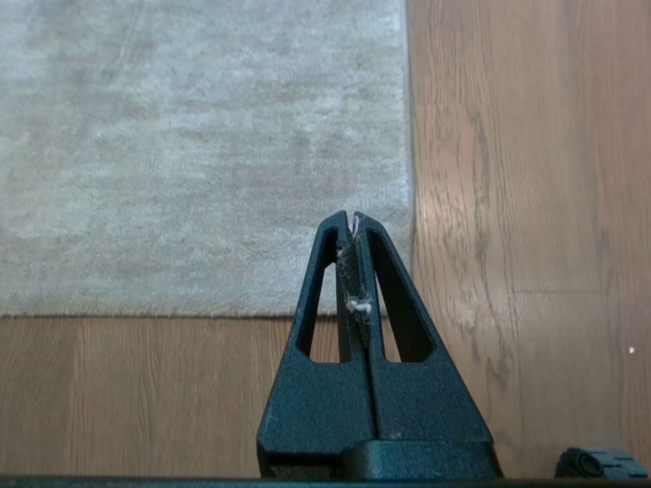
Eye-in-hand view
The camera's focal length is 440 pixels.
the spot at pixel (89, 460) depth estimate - 0.60 m
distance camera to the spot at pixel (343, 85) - 0.71 m
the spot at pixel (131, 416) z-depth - 0.61 m
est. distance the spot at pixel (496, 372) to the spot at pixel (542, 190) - 0.28 m
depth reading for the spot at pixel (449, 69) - 0.73 m
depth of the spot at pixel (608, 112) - 0.71 m
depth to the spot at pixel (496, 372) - 0.62 m
